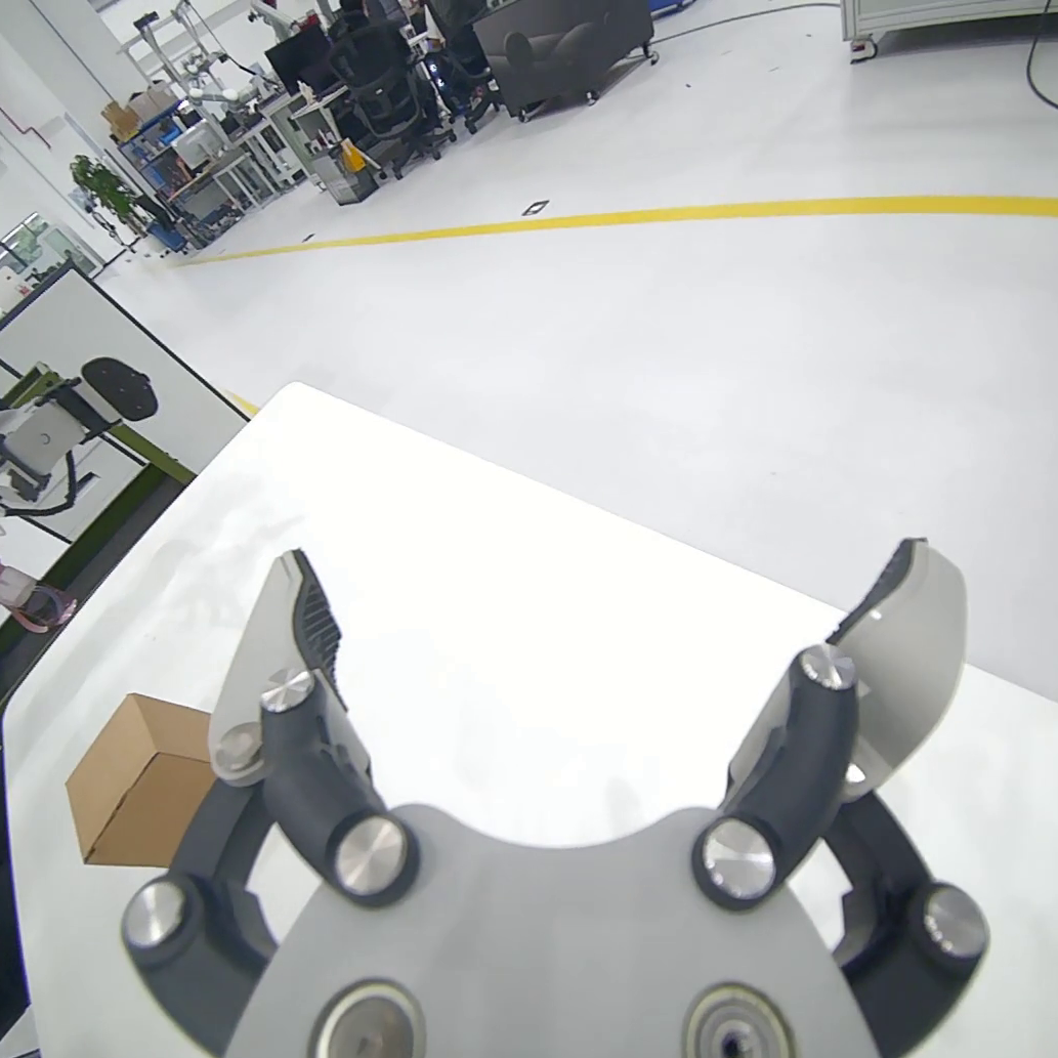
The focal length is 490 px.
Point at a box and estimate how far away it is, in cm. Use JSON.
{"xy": [136, 772], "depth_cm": 28.5}
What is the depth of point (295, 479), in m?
0.562
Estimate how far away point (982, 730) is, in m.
0.209
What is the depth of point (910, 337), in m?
1.044
